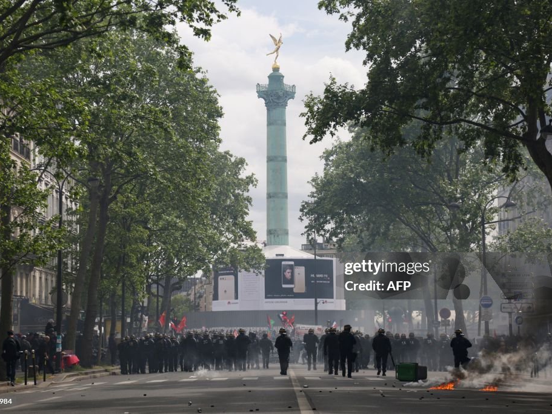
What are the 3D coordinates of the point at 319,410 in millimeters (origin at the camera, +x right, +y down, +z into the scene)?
(673, 3174, 17657)

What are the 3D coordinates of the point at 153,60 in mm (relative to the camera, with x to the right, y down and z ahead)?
(-5684, -6781, 52433)

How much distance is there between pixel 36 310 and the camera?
2473 inches

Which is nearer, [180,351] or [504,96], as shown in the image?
[504,96]

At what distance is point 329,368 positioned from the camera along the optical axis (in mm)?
36283

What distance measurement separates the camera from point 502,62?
30614 mm

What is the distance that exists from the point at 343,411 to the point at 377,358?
2006 cm

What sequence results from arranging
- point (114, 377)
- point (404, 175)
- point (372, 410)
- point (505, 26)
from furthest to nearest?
point (404, 175) → point (114, 377) → point (505, 26) → point (372, 410)

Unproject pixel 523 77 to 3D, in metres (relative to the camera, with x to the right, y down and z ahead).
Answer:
(6.43, -3.37, 29.36)

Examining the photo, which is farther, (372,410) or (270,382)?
(270,382)

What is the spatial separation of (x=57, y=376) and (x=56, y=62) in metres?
11.1

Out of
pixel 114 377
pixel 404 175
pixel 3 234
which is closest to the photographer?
pixel 3 234

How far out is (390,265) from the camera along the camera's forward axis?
75.4 m

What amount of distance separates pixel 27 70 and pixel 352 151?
2341cm

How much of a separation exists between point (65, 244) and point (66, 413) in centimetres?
2019

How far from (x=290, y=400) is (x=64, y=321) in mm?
56527

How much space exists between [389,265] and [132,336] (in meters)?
31.5

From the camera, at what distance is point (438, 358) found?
171 feet

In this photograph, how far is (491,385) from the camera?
92.5 feet

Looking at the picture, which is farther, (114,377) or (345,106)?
(114,377)

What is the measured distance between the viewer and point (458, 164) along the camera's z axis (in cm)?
6360

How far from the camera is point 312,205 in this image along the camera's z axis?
63.3 metres

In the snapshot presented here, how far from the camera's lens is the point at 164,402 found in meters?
20.8
